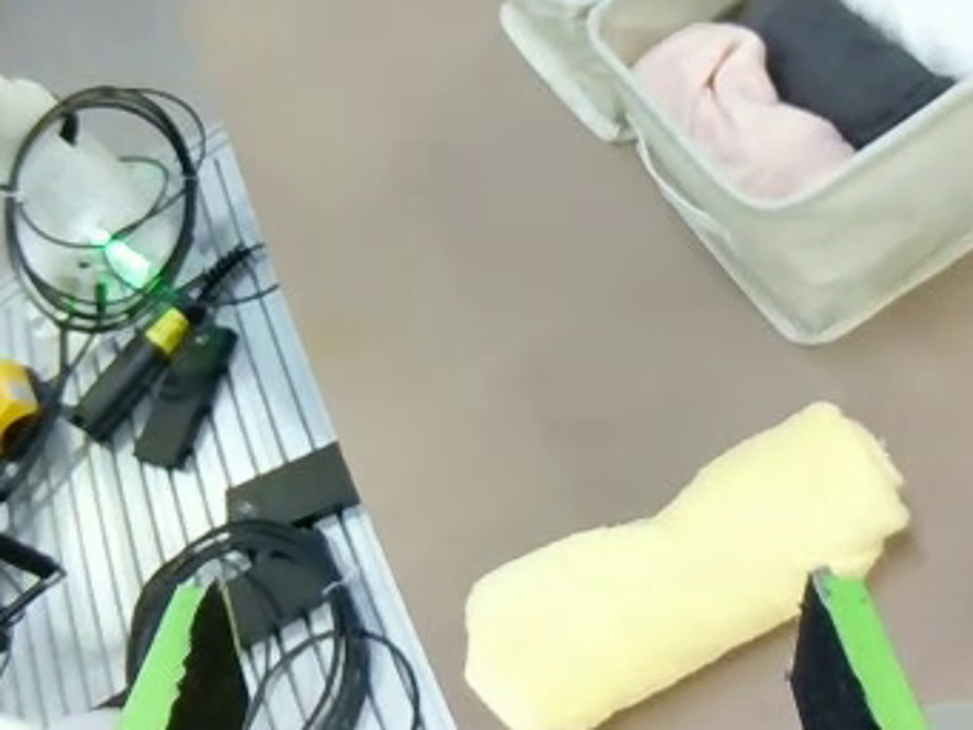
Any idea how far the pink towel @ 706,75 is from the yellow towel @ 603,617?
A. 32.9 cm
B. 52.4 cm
A
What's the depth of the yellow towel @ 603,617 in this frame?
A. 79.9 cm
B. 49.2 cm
B
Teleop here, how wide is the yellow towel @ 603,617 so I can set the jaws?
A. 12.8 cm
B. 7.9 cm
B
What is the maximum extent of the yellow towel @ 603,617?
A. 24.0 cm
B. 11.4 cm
A
